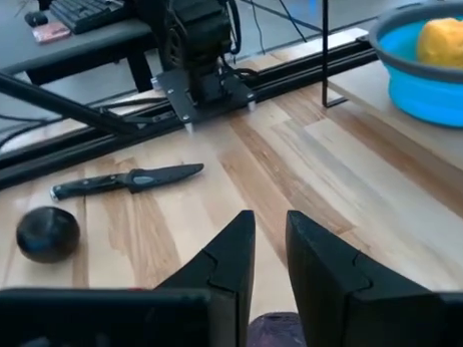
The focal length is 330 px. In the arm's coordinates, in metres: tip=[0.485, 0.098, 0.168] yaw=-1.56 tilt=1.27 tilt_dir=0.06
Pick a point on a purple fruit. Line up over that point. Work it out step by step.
Purple fruit: pixel (276, 330)
Where the gripper would land: below the picture
Offset right in the picture ≈ -0.010 m
Offset up in the picture ≈ 0.025 m
Picture right, in the arm's axes = (cos(yaw), sin(yaw)) = (cos(-1.56), sin(-1.56)) = (0.011, -1.000)
Picture up, in the arm's axes = (-sin(yaw), cos(yaw)) = (1.000, 0.011)
Move = offset right × picture right + offset up × picture up = -0.010 × (0.011, -1.000) + 0.025 × (1.000, 0.011) = (0.025, 0.010) m
Goal = tip + move = (0.485, 0.098) + (0.025, 0.010) = (0.510, 0.108) m
Distance to move = √(0.025² + 0.010²) = 0.027 m
Lined up to begin with (within 0.02 m)? 0.027 ≥ 0.02, so no
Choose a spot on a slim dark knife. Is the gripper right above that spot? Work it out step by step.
Slim dark knife: pixel (128, 180)
Where the gripper would land: below the picture
Offset right in the picture ≈ -0.178 m
Offset up in the picture ≈ 0.237 m
Picture right, in the arm's axes = (cos(yaw), sin(yaw)) = (cos(-1.56), sin(-1.56)) = (0.011, -1.000)
Picture up, in the arm's axes = (-sin(yaw), cos(yaw)) = (1.000, 0.011)
Move = offset right × picture right + offset up × picture up = -0.178 × (0.011, -1.000) + 0.237 × (1.000, 0.011) = (0.235, 0.181) m
Goal = tip + move = (0.485, 0.098) + (0.235, 0.181) = (0.720, 0.279) m
Distance to move = √(0.235² + 0.181²) = 0.297 m
Lined up (within 0.02 m)? 0.297 ≥ 0.02, so no
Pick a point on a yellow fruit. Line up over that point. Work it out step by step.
Yellow fruit: pixel (457, 41)
Where the gripper would land: below the picture
Offset right in the picture ≈ 0.212 m
Offset up in the picture ≈ 0.277 m
Picture right, in the arm's axes = (cos(yaw), sin(yaw)) = (cos(-1.56), sin(-1.56)) = (0.011, -1.000)
Picture up, in the arm's axes = (-sin(yaw), cos(yaw)) = (1.000, 0.011)
Move = offset right × picture right + offset up × picture up = 0.212 × (0.011, -1.000) + 0.277 × (1.000, 0.011) = (0.279, -0.209) m
Goal = tip + move = (0.485, 0.098) + (0.279, -0.209) = (0.764, -0.111) m
Distance to move = √(0.279² + (-0.209)²) = 0.349 m
Lined up to begin with (within 0.02 m)? 0.349 ≥ 0.02, so no
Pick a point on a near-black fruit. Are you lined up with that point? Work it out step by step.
Near-black fruit: pixel (46, 233)
Where the gripper would land: below the picture
Offset right in the picture ≈ -0.224 m
Offset up in the picture ≈ 0.133 m
Picture right, in the arm's axes = (cos(yaw), sin(yaw)) = (cos(-1.56), sin(-1.56)) = (0.011, -1.000)
Picture up, in the arm's axes = (-sin(yaw), cos(yaw)) = (1.000, 0.011)
Move = offset right × picture right + offset up × picture up = -0.224 × (0.011, -1.000) + 0.133 × (1.000, 0.011) = (0.131, 0.225) m
Goal = tip + move = (0.485, 0.098) + (0.131, 0.225) = (0.616, 0.323) m
Distance to move = √(0.131² + 0.225²) = 0.260 m
Lined up (within 0.02 m)? 0.260 ≥ 0.02, so no
